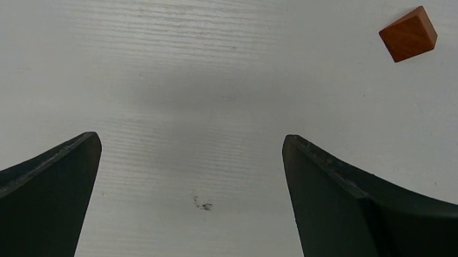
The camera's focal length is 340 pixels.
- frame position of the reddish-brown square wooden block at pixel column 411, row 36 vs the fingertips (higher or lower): Higher.
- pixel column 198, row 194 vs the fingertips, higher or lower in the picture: Lower.
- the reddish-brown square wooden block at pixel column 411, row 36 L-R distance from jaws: 16.2 centimeters to the right.
